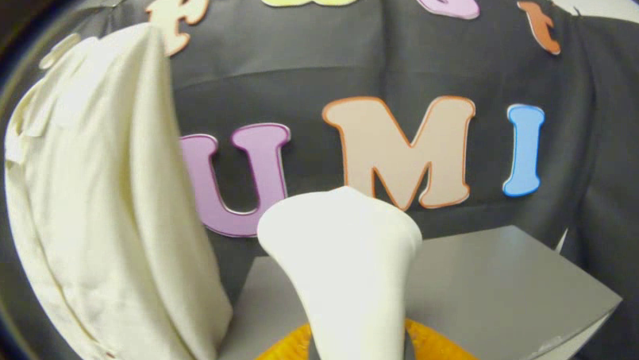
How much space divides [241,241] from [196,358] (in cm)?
46.2

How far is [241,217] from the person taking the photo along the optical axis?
2.051 ft

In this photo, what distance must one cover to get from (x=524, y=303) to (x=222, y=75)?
780mm

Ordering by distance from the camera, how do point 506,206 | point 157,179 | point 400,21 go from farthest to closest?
point 506,206 → point 400,21 → point 157,179

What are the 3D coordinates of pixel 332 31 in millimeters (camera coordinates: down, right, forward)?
(-412, 8, 514)

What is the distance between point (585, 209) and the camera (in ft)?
1.77

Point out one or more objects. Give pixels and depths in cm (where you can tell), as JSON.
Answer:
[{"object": "shirt", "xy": [106, 230]}, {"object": "garment steamer", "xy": [348, 301]}, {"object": "grey table", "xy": [511, 277], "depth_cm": 29.6}]

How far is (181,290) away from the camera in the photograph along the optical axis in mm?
205

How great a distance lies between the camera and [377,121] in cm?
55.5

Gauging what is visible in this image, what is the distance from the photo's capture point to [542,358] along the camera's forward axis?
13.0cm

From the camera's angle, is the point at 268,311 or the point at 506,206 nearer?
the point at 268,311

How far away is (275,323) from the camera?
294 millimetres

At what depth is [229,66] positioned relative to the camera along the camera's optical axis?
53.4 centimetres

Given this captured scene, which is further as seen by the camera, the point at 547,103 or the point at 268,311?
the point at 547,103

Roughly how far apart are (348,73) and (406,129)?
7.97 inches

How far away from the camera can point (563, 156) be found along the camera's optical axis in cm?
52.7

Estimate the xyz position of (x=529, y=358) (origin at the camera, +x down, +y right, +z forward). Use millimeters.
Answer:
(225, 225, 138)

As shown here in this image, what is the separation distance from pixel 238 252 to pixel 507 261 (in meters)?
0.65
